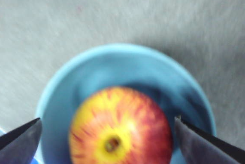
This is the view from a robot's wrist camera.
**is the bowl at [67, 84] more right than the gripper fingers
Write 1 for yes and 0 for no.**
0

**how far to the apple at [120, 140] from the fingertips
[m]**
0.018 m

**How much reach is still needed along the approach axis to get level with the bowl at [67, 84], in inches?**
0.8 in

